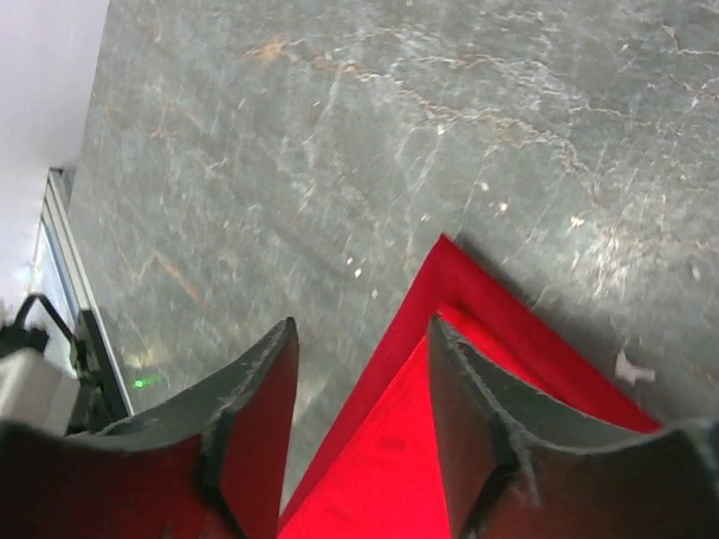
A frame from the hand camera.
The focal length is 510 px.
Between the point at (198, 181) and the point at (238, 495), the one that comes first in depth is the point at (238, 495).
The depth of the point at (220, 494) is 0.073 m.
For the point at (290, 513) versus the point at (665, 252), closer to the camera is the point at (665, 252).
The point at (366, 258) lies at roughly 0.225 m from the camera.
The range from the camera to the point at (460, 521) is 0.102 m.
